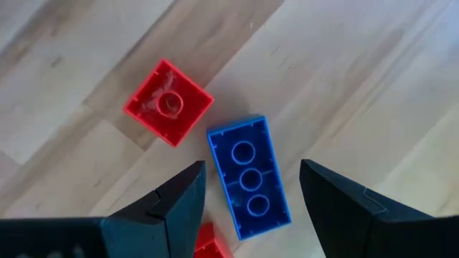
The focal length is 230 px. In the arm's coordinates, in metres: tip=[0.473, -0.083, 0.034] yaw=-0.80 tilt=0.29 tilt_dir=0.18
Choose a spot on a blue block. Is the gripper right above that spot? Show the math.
Blue block: pixel (249, 175)
Going straight down, the gripper lands at: (247, 158)
Offset right in the picture ≈ 0.002 m
Offset up in the picture ≈ -0.011 m
Picture right, in the arm's axes = (cos(yaw), sin(yaw)) = (cos(-0.80), sin(-0.80)) = (0.697, -0.717)
Picture up, in the arm's axes = (-sin(yaw), cos(yaw)) = (0.717, 0.697)
Move = offset right × picture right + offset up × picture up = 0.002 × (0.697, -0.717) + (-0.011) × (0.717, 0.697) = (-0.006, -0.009) m
Goal = tip + move = (0.473, -0.083) + (-0.006, -0.009) = (0.467, -0.092) m
Distance to move = √((-0.006)² + (-0.009)²) = 0.011 m
Lined up (within 0.02 m)? 0.011 < 0.02, so yes
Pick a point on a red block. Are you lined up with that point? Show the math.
Red block: pixel (168, 102)
Going straight down, the gripper lands at: (247, 158)
Offset right in the picture ≈ -0.041 m
Offset up in the picture ≈ 0.032 m
Picture right, in the arm's axes = (cos(yaw), sin(yaw)) = (cos(-0.80), sin(-0.80)) = (0.697, -0.717)
Picture up, in the arm's axes = (-sin(yaw), cos(yaw)) = (0.717, 0.697)
Move = offset right × picture right + offset up × picture up = -0.041 × (0.697, -0.717) + 0.032 × (0.717, 0.697) = (-0.006, 0.052) m
Goal = tip + move = (0.473, -0.083) + (-0.006, 0.052) = (0.467, -0.031) m
Distance to move = √((-0.006)² + 0.052²) = 0.052 m
Lined up (within 0.02 m)? 0.052 ≥ 0.02, so no
